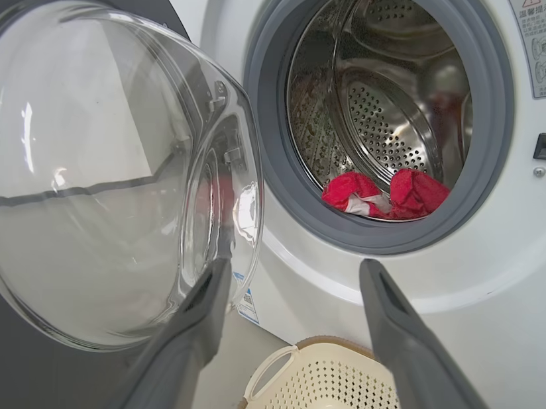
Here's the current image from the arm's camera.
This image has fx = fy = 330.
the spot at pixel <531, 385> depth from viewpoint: 0.330 m
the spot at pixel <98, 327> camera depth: 0.241 m
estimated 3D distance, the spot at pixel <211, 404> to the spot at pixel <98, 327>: 0.460 m
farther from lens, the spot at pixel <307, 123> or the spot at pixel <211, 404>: the spot at pixel <307, 123>
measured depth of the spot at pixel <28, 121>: 0.203 m
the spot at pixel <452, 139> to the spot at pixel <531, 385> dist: 0.464 m
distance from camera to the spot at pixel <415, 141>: 0.708 m
